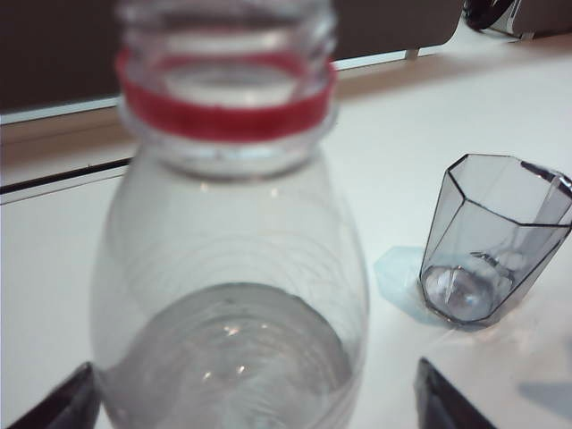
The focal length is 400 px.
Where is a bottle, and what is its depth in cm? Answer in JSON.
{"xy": [229, 292], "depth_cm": 30.7}
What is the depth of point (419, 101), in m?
0.618
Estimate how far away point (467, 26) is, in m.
1.019
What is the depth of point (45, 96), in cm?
46.0
